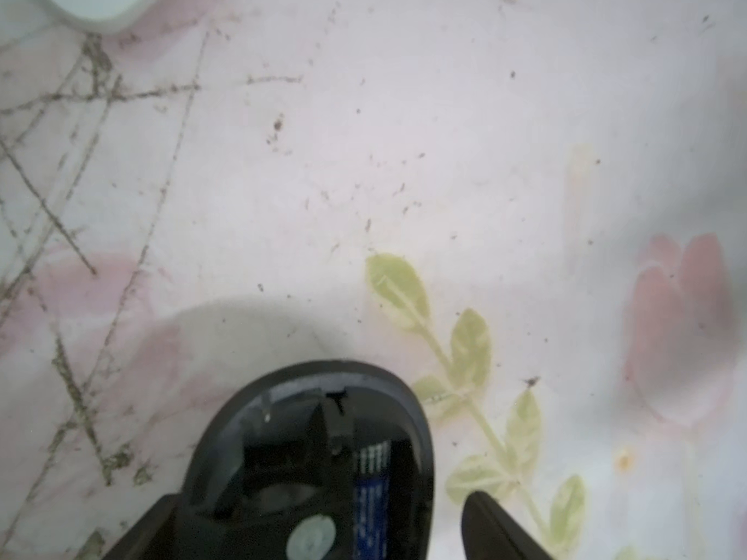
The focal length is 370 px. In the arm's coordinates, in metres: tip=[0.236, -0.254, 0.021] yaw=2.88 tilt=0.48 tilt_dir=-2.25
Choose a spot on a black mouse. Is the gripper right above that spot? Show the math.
Black mouse: at (306, 469)
Spot straight below the gripper: (323, 513)
Gap right in the picture: about -0.009 m
Gap up in the picture: about 0.020 m
Picture right, in the arm's axes = (cos(yaw), sin(yaw)) = (cos(2.88), sin(2.88)) = (-0.966, 0.259)
Picture up, in the arm's axes = (-sin(yaw), cos(yaw)) = (-0.259, -0.966)
Move = gap right * picture right + gap up * picture up = -0.009 * (-0.966, 0.259) + 0.020 * (-0.259, -0.966) = (0.004, -0.022) m
Target = tip + move = (0.236, -0.254) + (0.004, -0.022) = (0.240, -0.276) m
Distance to move = sqrt(0.004^2 + (-0.022)^2) = 0.022 m
Lined up (within 0.02 m)? 0.022 >= 0.02, so no
